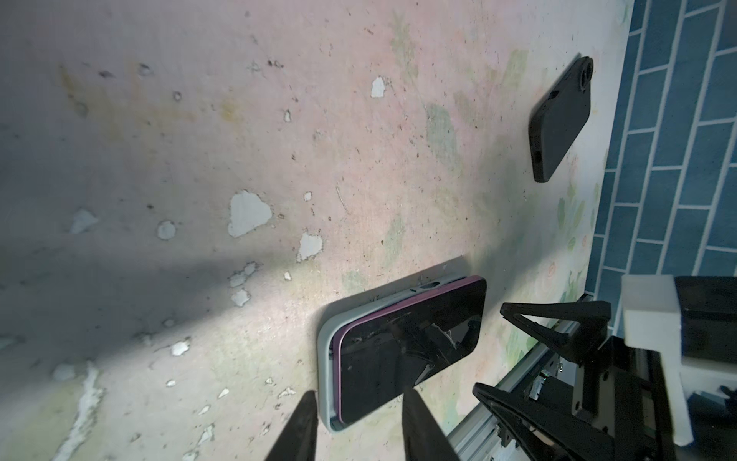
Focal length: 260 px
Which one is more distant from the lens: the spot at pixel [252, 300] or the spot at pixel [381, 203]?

spot at pixel [381, 203]

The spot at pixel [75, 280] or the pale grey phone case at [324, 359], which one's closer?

spot at pixel [75, 280]

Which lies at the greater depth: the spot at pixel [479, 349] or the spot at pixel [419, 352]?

spot at pixel [479, 349]

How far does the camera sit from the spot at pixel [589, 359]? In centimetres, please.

21.5

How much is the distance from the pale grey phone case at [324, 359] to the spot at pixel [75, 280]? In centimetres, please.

11.0

